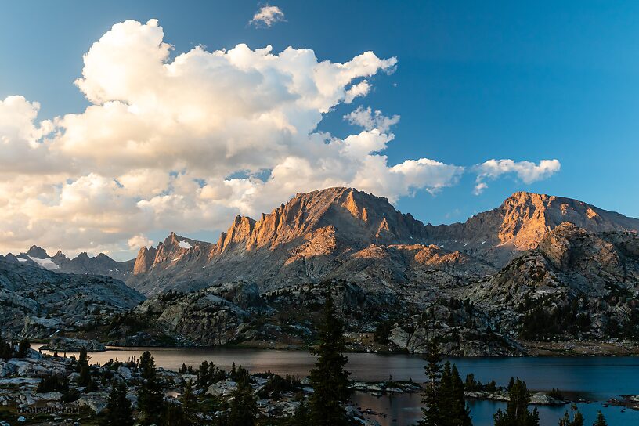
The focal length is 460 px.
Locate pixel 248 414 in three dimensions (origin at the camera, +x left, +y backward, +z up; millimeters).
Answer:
(9904, -64188, -28180)

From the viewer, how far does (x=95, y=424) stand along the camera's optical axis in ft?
232

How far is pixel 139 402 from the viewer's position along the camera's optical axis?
77875mm

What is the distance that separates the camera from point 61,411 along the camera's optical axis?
79438 millimetres

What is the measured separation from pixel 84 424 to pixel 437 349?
5543 centimetres

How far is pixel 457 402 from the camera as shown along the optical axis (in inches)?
2477

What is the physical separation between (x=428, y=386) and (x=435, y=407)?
2.98 metres

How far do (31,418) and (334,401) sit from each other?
174ft

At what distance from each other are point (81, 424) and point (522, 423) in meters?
66.3

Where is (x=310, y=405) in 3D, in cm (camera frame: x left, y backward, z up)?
(98, -4994, -2090)

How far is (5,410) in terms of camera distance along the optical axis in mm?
75625

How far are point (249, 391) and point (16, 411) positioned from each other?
41419mm

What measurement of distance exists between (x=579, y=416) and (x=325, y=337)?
4785 cm

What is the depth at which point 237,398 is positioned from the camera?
6494cm

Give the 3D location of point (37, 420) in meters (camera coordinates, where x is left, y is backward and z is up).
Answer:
(43.49, -70.75, -32.03)

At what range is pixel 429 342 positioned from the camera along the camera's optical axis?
241 ft

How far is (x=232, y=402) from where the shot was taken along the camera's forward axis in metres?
64.7

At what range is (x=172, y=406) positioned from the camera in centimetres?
6700
